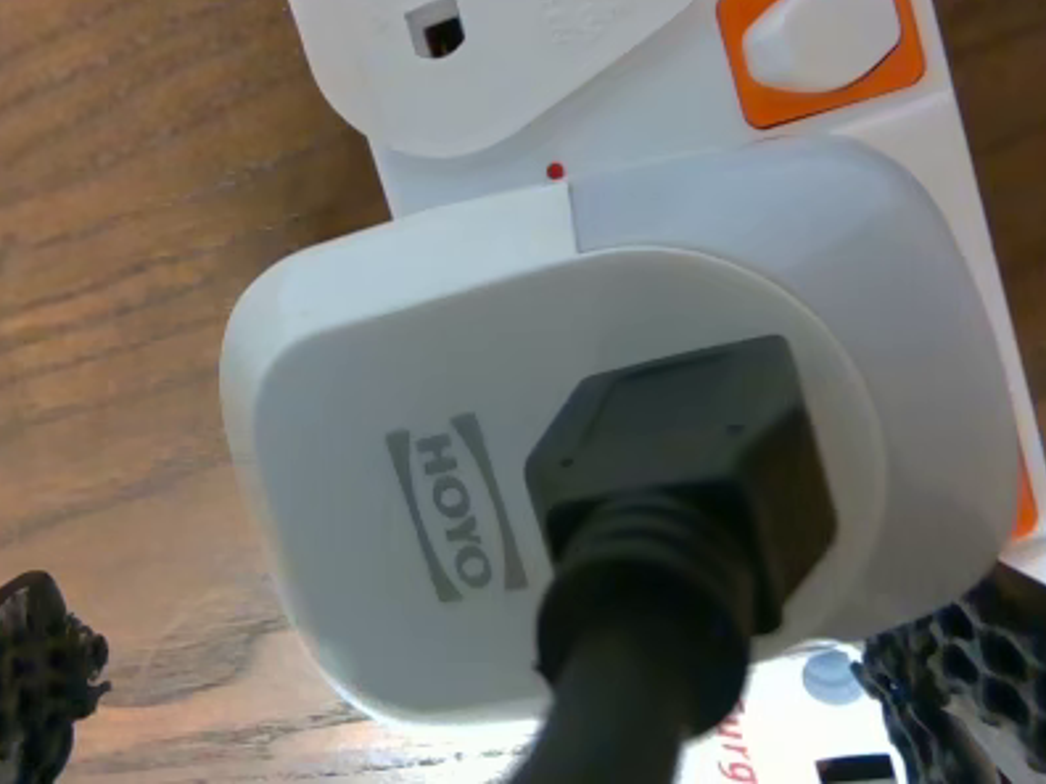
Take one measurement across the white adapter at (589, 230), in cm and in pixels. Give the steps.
True size ≈ 8.2 cm
Endpoints: (232, 314), (965, 142)
Size in the image = √((965 - 232)² + (314 - 142)²) = 753 px
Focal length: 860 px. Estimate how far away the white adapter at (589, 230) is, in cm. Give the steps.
Distance = focal length × true size / size in the image = 860 × 8.2 / 753 = 9.4 cm
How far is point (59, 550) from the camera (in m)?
0.160
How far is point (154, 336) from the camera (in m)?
0.147
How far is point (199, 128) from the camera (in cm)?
13.9
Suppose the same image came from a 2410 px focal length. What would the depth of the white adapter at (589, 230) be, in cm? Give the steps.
Distance = focal length × true size / size in the image = 2410 × 8.2 / 753 = 26.2 cm
